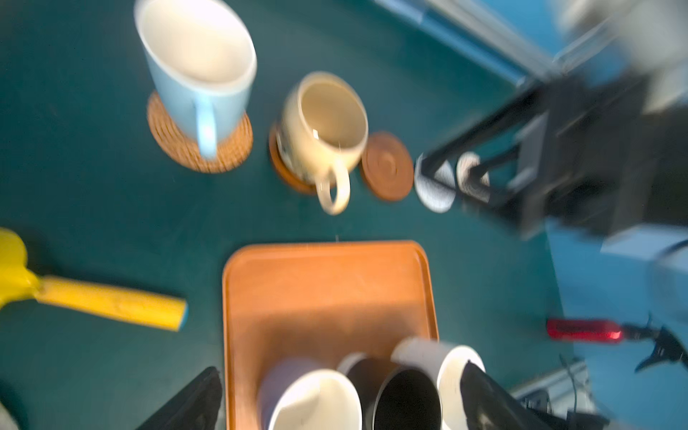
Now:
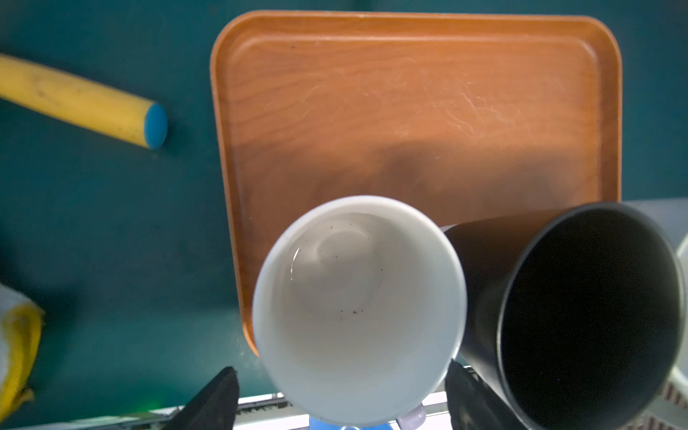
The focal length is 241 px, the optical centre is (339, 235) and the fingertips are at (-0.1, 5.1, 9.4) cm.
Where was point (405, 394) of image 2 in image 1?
out of view
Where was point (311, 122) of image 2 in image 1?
[277, 299]
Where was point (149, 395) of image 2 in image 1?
out of view
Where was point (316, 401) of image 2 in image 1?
out of view
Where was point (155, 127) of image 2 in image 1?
[184, 317]
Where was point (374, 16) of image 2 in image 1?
[313, 245]
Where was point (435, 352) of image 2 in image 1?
out of view
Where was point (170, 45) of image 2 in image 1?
[193, 261]
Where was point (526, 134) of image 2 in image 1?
[391, 295]
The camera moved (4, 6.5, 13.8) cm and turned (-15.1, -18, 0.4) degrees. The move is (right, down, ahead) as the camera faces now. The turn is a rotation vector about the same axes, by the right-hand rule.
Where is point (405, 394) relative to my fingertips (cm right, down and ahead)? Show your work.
Same point in image 1: out of view, so can't triangulate
Estimated depth ≈ 9.8 cm
Right of the camera ≈ 2.7 cm
Down from the camera ≈ 6.0 cm
From the fingertips = (right, down, depth) - fingertips = (2.7, 6.0, 9.8) - (-0.1, 5.1, 9.4) = (2.8, 0.9, 0.4) cm
Is that point where the fingertips would close? maybe
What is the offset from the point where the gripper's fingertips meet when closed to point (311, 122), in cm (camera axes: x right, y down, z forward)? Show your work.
Same point in image 1: (277, 299)
Lens distortion: small, but non-square pixels can throw off triangulation
Estimated depth ≈ 16.4 cm
Right of the camera ≈ -1.9 cm
Down from the camera ≈ -7.3 cm
From the fingertips = (right, down, depth) - fingertips = (-1.9, -7.3, 16.4) - (-0.1, 5.1, 9.4) = (-1.8, -12.4, 7.0) cm
Is that point where the fingertips would close? no
